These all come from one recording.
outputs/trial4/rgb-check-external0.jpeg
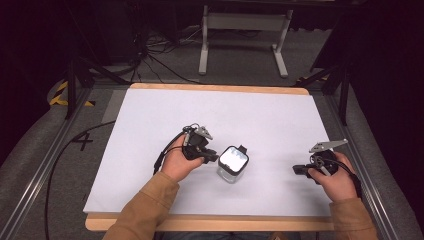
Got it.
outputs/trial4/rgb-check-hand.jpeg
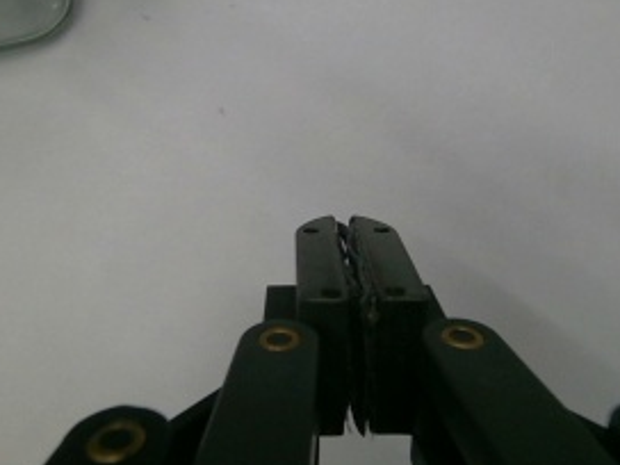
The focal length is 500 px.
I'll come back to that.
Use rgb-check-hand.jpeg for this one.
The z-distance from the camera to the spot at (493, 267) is 5.8 inches.
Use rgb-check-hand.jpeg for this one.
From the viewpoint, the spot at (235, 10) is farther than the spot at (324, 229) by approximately 3.4 inches.
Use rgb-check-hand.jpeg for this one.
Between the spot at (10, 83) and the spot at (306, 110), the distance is 4.6 inches.
